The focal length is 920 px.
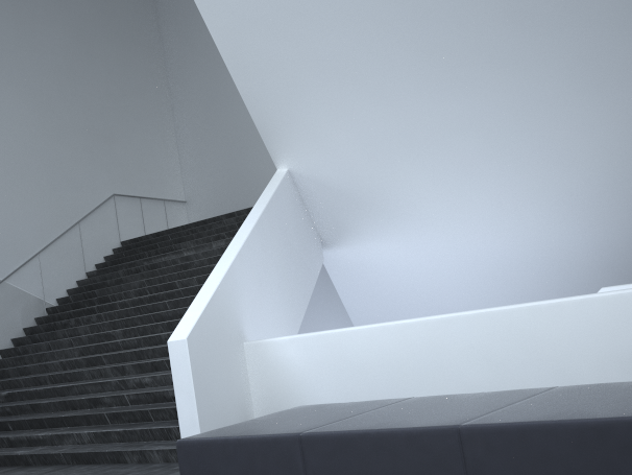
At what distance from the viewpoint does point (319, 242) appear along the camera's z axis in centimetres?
1664

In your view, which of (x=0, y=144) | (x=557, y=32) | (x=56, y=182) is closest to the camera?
(x=557, y=32)

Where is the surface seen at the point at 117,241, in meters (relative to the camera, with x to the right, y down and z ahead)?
(-4.50, 0.10, 20.69)

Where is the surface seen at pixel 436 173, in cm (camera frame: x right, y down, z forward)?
(175, -93, 1365)

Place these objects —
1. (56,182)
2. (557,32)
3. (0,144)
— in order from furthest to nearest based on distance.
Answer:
(56,182), (0,144), (557,32)

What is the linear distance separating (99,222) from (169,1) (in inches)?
284

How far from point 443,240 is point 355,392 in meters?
5.25

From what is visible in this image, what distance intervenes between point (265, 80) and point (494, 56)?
3.69 metres

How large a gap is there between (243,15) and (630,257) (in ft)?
20.9

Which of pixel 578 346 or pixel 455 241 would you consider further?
pixel 455 241

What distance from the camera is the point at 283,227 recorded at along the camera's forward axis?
46.9ft

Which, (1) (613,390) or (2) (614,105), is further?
(2) (614,105)

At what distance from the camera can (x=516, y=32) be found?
10.7 meters

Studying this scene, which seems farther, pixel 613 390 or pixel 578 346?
pixel 578 346

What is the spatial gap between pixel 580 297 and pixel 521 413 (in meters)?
3.66

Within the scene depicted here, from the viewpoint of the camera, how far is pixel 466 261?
15349 mm

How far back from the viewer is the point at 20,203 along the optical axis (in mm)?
17724

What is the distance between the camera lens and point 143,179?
875 inches

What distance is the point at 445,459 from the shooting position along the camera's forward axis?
5.38m

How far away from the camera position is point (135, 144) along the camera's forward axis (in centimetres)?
2216

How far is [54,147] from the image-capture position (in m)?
19.1

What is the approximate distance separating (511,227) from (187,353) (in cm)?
628

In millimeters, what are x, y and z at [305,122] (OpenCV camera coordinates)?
(-169, -1733, 13939)
